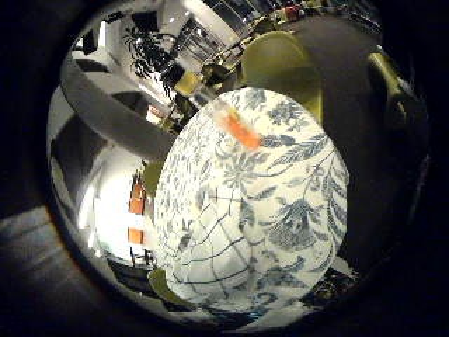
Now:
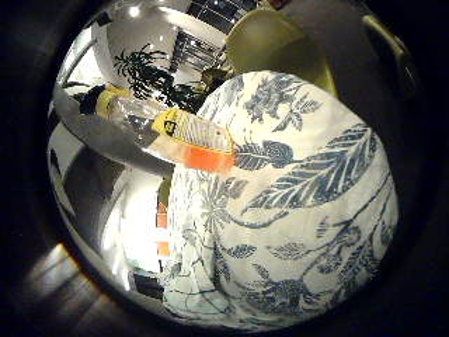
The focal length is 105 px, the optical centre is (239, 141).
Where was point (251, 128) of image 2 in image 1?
[273, 127]
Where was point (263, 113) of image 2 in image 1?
[280, 120]
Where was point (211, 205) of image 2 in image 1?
[237, 172]
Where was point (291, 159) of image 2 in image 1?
[294, 142]
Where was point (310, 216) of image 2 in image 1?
[302, 164]
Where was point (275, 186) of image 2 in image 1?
[286, 153]
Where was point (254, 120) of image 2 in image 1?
[274, 123]
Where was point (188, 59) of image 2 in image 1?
[190, 47]
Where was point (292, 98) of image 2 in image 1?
[297, 118]
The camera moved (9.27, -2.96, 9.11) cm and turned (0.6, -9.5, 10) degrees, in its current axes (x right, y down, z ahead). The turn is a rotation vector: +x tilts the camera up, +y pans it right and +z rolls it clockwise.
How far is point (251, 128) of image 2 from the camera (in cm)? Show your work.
Match in image 1: (273, 127)
Lens distortion: small
Corrected for the turn = (273, 127) rotated by (-0.6, 9.5, -10) degrees = (290, 120)
Shift in x = 290 − 251 = 39 px
Pixels from centre = 290 − 239 = 51 px
Depth = (focal length × move right − pixels from centre × move ahead) / shift = (105 × 9.27 − 51 × 9.11) / 39 = (973.35 − 464.61) / 39 = 508.74 / 39 = 13.0 cm
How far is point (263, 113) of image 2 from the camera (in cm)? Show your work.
Match in image 1: (280, 120)
Lens distortion: small
Corrected for the turn = (280, 120) rotated by (-0.6, 9.5, -10) degrees = (297, 111)
Shift in x = 297 − 263 = 34 px
Pixels from centre = 297 − 239 = 58 px
Depth = (focal length × move right − pixels from centre × move ahead) / shift = (105 × 9.27 − 58 × 9.11) / 34 = (973.35 − 528.38) / 34 = 444.97 / 34 = 13.1 cm
